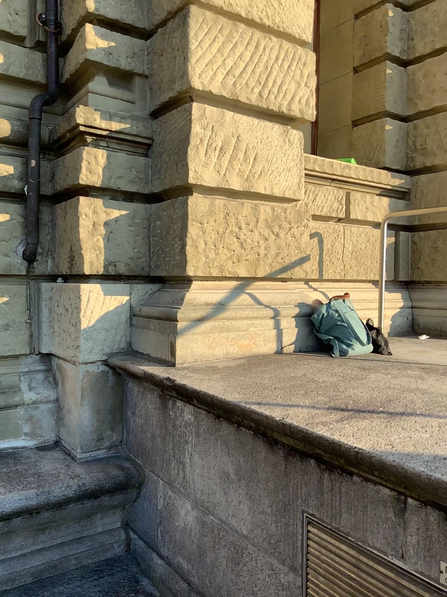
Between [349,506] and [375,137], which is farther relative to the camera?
[375,137]

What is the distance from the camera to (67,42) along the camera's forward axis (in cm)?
314

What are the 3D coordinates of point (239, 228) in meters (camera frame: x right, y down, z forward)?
(0.10, -0.37, 2.91)

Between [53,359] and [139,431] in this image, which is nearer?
[139,431]

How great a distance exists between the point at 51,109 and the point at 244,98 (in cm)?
129

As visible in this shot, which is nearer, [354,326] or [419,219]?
[354,326]

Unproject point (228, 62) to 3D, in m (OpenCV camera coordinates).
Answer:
(0.03, -1.31, 2.82)

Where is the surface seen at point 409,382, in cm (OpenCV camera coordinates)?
(79, 38, 209)

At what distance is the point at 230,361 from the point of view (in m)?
2.61

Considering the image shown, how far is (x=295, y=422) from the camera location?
163 cm

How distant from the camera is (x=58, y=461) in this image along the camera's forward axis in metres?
2.80

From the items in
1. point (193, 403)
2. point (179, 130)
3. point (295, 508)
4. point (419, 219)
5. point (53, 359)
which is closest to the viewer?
point (295, 508)

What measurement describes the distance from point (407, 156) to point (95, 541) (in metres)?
4.00

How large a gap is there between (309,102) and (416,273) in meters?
2.10

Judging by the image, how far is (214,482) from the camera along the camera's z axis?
2.22 m

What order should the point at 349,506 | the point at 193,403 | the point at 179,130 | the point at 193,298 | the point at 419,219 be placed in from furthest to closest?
1. the point at 419,219
2. the point at 179,130
3. the point at 193,298
4. the point at 193,403
5. the point at 349,506

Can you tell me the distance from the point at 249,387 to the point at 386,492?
74cm

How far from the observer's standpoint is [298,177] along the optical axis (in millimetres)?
3152

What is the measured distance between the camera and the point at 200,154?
2750 mm

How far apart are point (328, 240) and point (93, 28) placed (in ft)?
7.33

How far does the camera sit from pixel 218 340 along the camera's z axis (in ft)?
8.76

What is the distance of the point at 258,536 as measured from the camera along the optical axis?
6.41 ft

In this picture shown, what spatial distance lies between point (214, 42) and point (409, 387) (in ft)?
6.88
